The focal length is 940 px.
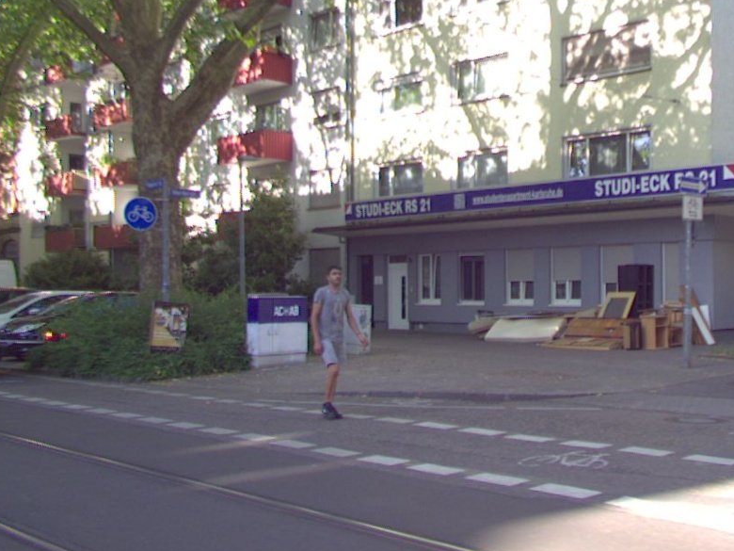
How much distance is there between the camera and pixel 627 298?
23.1 m

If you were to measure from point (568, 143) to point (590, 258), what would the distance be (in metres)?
3.42

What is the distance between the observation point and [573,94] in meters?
25.7

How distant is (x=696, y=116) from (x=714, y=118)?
0.46 metres

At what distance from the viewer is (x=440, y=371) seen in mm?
17248

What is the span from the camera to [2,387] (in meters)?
16.2

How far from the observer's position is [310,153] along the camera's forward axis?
3504 cm

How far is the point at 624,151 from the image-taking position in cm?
2491

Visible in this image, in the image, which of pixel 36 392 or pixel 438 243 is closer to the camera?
pixel 36 392

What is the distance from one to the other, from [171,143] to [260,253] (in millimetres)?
16599

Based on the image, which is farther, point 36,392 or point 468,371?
point 468,371

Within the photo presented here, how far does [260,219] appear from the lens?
31673 mm

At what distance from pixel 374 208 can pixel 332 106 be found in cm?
608

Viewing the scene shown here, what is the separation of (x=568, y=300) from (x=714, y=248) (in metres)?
7.74

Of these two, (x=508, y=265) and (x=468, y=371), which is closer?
(x=468, y=371)

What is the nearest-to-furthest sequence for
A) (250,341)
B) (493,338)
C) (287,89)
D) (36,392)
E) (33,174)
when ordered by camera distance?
1. (36,392)
2. (250,341)
3. (493,338)
4. (287,89)
5. (33,174)

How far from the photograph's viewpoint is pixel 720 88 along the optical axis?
22.8 meters

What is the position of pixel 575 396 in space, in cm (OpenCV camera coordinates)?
(308, 173, 1357)

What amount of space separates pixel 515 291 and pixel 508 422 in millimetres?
17302

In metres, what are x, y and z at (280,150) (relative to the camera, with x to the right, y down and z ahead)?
(-3.06, -4.52, 35.73)

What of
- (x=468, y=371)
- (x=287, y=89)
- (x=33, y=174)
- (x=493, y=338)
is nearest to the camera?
(x=468, y=371)

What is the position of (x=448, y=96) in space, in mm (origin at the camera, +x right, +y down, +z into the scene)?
(2615, -5486, 29588)

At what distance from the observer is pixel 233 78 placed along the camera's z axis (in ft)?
71.5
